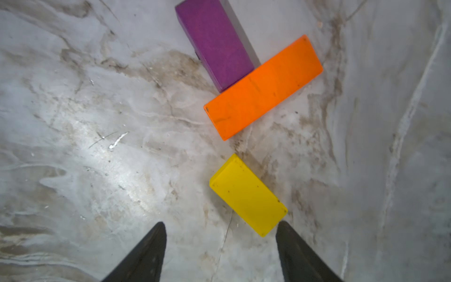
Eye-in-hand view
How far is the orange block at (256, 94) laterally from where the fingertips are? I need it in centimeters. Right by 2.3 cm.
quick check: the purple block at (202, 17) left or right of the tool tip Left.
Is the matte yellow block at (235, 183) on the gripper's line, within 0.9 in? Yes.
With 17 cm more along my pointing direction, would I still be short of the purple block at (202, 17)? No.
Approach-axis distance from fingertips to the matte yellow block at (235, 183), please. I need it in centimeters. Roughly 3.0 cm.
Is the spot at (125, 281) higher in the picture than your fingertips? No.
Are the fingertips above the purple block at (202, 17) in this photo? No.
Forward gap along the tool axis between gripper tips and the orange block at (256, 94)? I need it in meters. Roughly 0.053 m.
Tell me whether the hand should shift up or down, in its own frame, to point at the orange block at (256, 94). Up.
